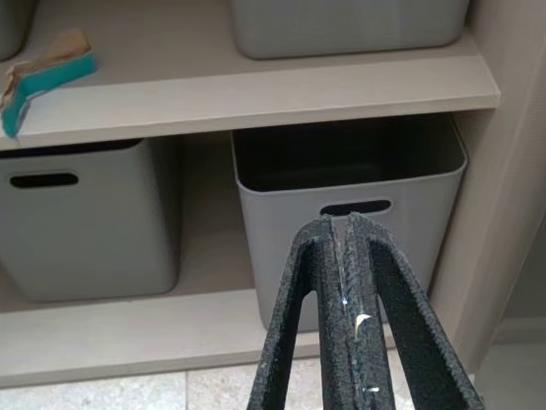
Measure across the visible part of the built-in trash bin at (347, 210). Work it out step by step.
Actual size ≈ 23.6 cm
Edges: (246, 228), (456, 192)
Size in pixels = √((456 − 246)² + (228 − 192)²) = 213 px
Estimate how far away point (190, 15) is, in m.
0.690
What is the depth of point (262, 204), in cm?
67.9
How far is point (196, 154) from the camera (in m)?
1.141
